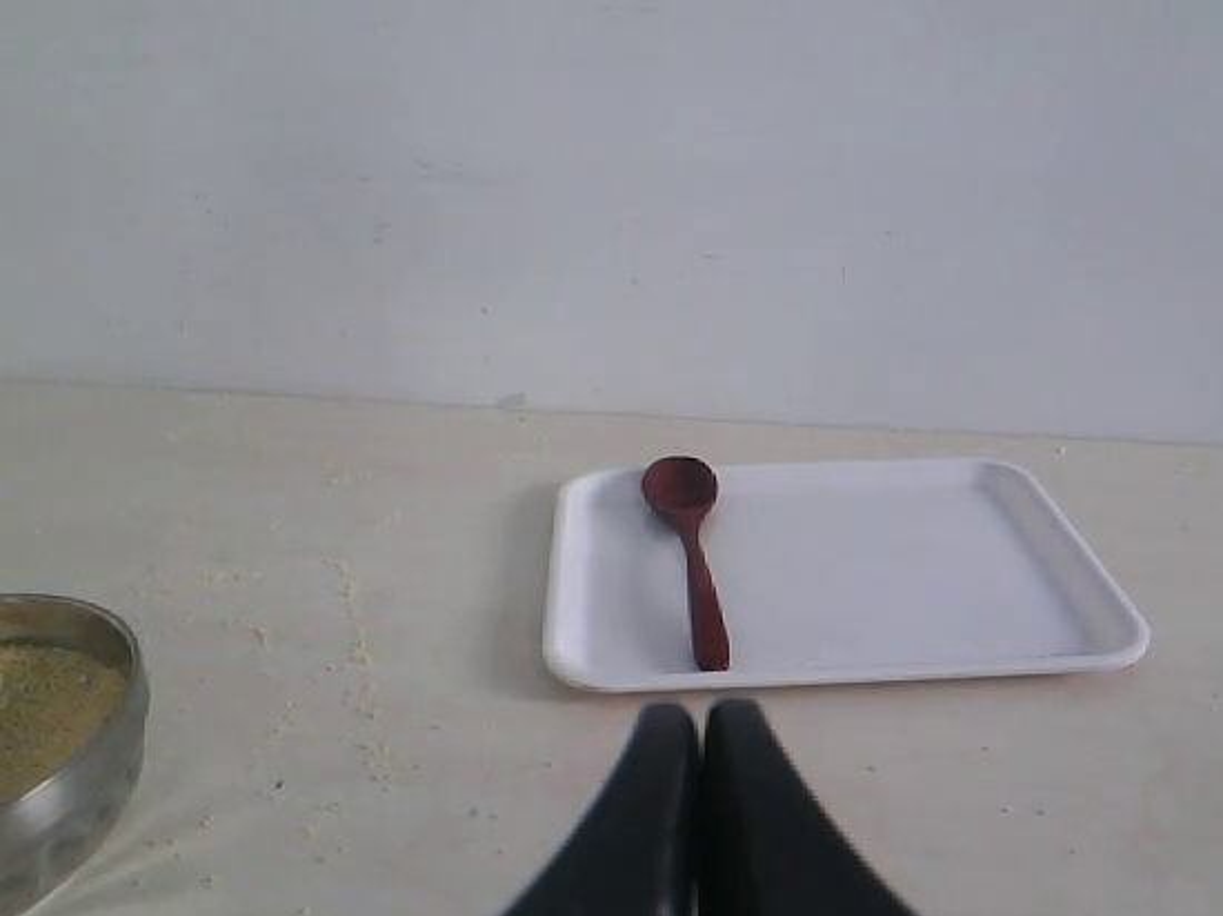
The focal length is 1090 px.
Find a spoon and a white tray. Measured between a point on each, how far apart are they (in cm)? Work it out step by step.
Spoon: pixel (679, 483), depth ≈ 59.5 cm
White tray: pixel (901, 568), depth ≈ 54.3 cm
Difference across the image ≈ 11.9 cm
Depth difference = 59.5 − 54.3 = 5.2 cm
Total distance = √(difference across the image² + depth difference²) = √(11.9² + 5.2²) = 13.0 cm
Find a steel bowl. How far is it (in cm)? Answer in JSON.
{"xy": [56, 823], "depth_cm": 32.7}
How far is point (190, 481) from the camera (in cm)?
62.6
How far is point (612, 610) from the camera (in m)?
0.508
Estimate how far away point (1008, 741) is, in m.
0.432
